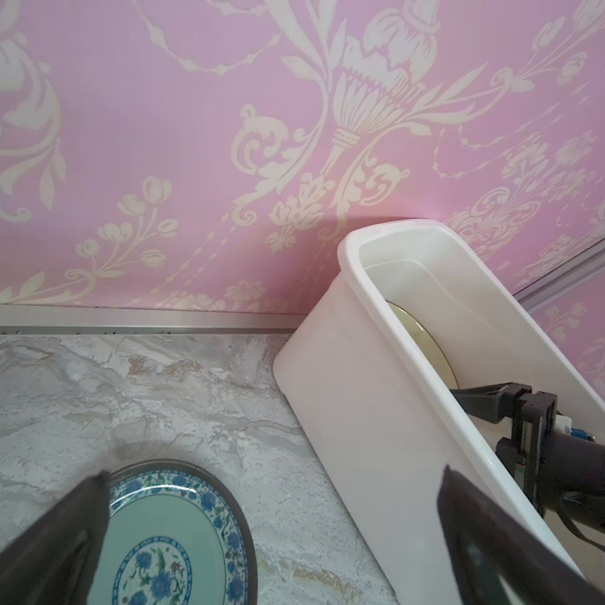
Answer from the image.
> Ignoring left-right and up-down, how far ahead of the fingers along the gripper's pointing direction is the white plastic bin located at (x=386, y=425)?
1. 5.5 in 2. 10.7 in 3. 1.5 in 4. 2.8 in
1.
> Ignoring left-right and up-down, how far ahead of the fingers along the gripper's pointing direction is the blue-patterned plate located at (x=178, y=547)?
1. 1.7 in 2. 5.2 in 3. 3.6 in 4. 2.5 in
3.
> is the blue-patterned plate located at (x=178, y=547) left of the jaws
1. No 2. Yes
2.
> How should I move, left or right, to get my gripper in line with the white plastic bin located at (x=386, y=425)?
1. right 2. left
1.
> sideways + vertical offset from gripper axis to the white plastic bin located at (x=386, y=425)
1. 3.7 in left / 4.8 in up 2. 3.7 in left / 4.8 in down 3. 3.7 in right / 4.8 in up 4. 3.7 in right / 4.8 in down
4.
